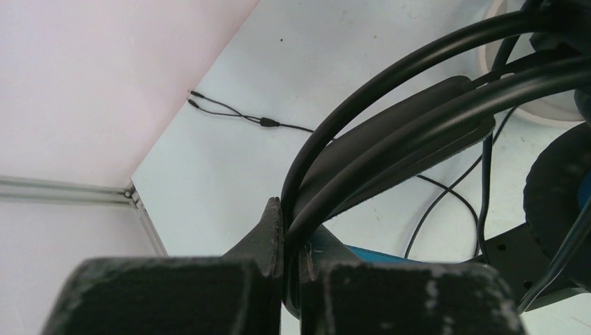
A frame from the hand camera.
Looking through the camera, the point at (341, 38) is about 0.46 m away.
Of the point at (467, 190) and the point at (226, 86), the one nearer the lens is the point at (467, 190).
The image puts the point at (4, 216) at a depth of 0.49 m.
The image puts the point at (210, 174) at a depth of 0.55 m.
